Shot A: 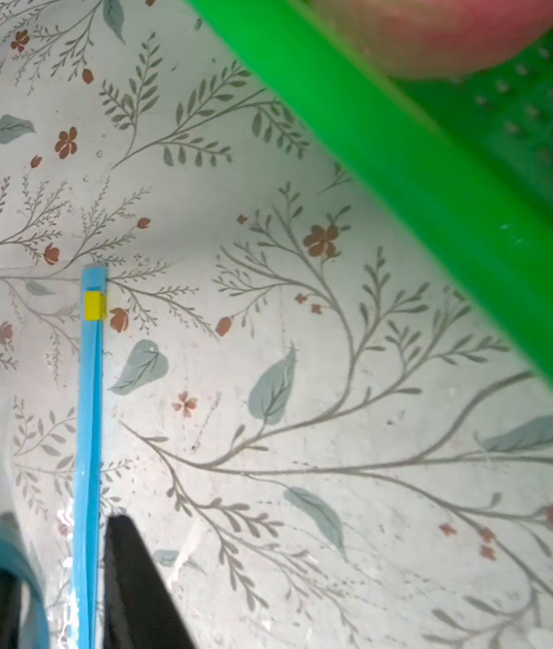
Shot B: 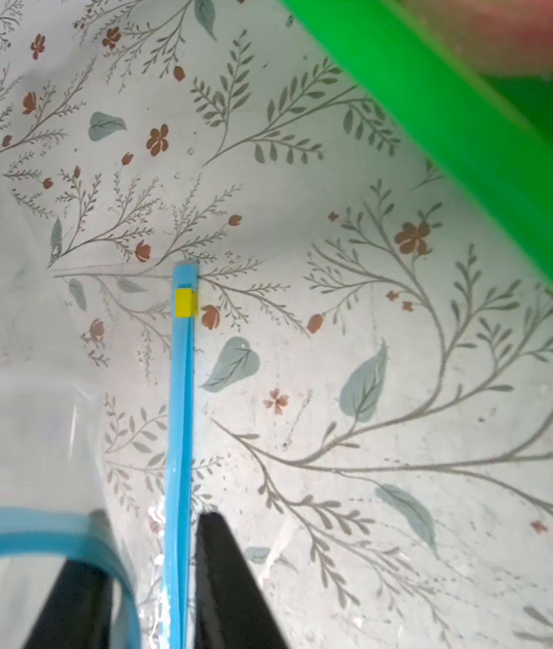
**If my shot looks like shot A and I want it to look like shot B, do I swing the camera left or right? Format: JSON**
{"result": "left"}

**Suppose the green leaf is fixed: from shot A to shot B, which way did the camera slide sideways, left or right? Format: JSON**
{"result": "left"}

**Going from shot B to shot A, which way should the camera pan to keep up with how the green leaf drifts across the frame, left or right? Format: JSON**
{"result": "left"}

